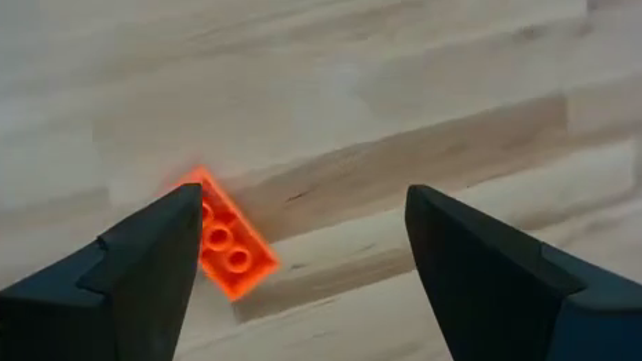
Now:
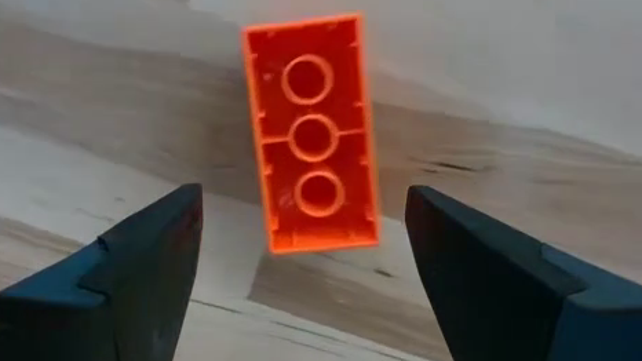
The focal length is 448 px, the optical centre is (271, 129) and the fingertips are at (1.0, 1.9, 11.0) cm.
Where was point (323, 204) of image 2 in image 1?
[242, 264]
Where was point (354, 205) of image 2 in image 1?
[258, 255]
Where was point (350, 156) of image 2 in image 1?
[241, 234]
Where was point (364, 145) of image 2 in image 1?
[243, 226]
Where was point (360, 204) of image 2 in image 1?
[260, 252]
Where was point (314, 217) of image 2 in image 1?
[242, 272]
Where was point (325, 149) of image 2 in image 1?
[227, 239]
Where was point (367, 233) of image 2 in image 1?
[272, 264]
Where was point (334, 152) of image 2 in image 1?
[232, 237]
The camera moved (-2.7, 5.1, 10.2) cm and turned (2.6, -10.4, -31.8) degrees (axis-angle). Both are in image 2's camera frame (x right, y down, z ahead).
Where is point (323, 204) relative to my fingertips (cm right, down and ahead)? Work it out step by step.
Same point in image 1: (242, 264)
Lens distortion: small
Corrected for the turn = (242, 264) rotated by (-2.6, 10.4, 31.8) degrees = (247, 270)
Shift in x = 247 - 323 = -76 px
Pixels from centre = 247 - 271 = -24 px
Depth = (focal length * move right - pixels from centre * move ahead) / shift = (448 * (-2.7) - (-24) * 10.2) / (-76) = (-1209.6 - (-244.8)) / (-76) = -964.8 / (-76) = 12.7 cm
Right of the camera = (x - centre x) * depth / focal length = (323 - 271) * 12.7 / 448 = 1.5 cm
Down from the camera = (y - centre y) * depth / focal length = (204 - 129) * 12.7 / 448 = 2.1 cm
Offset = (right, down, depth) - fingertips = (1.5, 2.1, 12.7) - (1.0, 1.9, 11.0) = (0.5, 0.2, 1.7) cm
Between the fingers? no
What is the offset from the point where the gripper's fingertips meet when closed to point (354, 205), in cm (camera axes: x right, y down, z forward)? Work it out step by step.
Same point in image 1: (258, 255)
Lens distortion: small
Corrected for the turn = (258, 255) rotated by (-2.6, 10.4, 31.8) degrees = (265, 272)
Shift in x = 265 - 354 = -89 px
Pixels from centre = 265 - 271 = -6 px
Depth = (focal length * move right - pixels from centre * move ahead) / shift = (448 * (-2.7) - (-6) * 10.2) / (-89) = (-1209.6 - (-61.2)) / (-89) = -1148.4 / (-89) = 12.9 cm
Right of the camera = (x - centre x) * depth / focal length = (354 - 271) * 12.9 / 448 = 2.4 cm
Down from the camera = (y - centre y) * depth / focal length = (205 - 129) * 12.9 / 448 = 2.2 cm
Offset = (right, down, depth) - fingertips = (2.4, 2.2, 12.9) - (1.0, 1.9, 11.0) = (1.4, 0.3, 1.9) cm
Between the fingers? no
